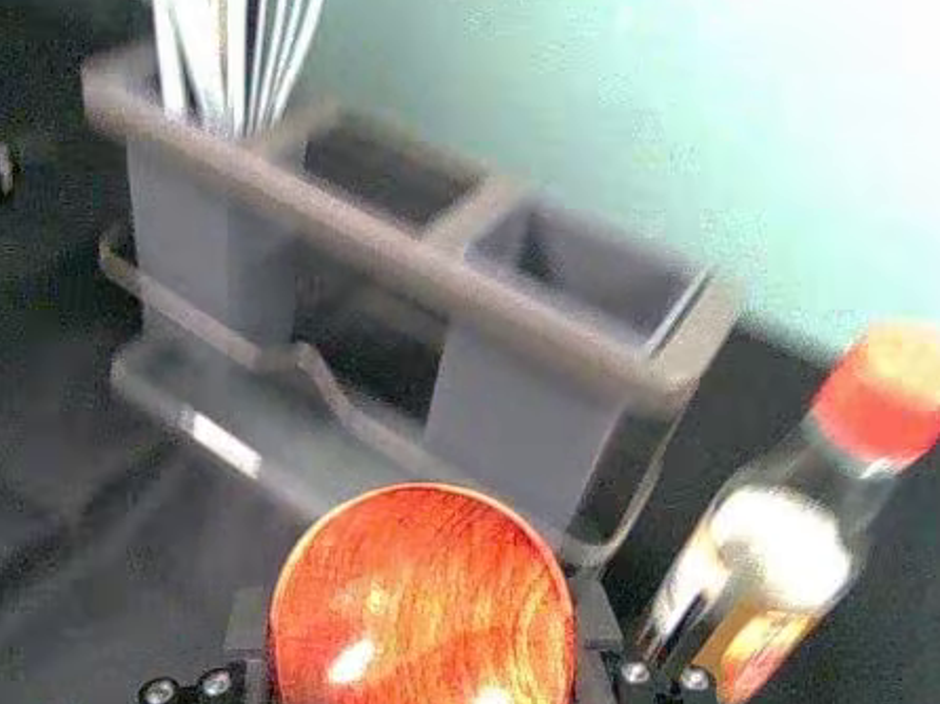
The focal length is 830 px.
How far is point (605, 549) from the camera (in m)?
0.27
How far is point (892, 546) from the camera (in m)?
0.39
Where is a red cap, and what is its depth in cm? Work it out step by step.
Pixel: (903, 384)
Endpoints: (851, 350), (939, 438)
Size in pixels = sqrt((939 - 851)**2 + (438 - 350)**2) = 124 px
Physical size ~ 3.1 cm
Distance from the camera = focal length * physical size / size in pixels = 830 * 3.1 / 124 = 20.8 cm
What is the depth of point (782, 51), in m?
0.69
